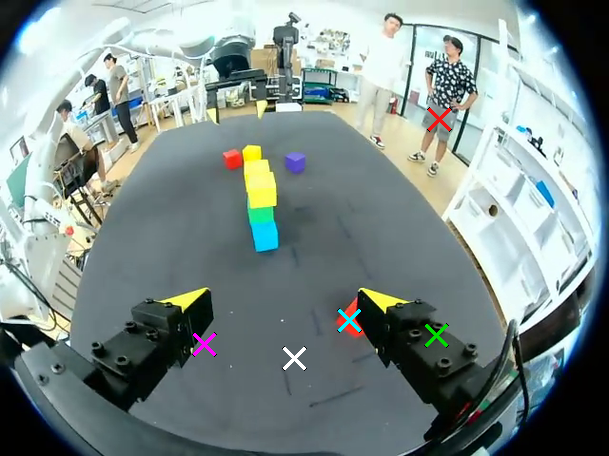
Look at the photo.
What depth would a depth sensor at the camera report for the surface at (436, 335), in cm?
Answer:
5.1 centimeters
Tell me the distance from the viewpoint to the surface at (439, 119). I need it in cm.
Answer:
135.8 centimeters
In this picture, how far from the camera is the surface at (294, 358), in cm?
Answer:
16.9 centimeters
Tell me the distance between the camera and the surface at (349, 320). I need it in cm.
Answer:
17.6 centimeters
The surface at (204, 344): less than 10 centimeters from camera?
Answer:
no
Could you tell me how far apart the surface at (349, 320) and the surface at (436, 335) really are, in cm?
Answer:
13.6 centimeters
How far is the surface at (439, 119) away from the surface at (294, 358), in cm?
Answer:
216.2 centimeters
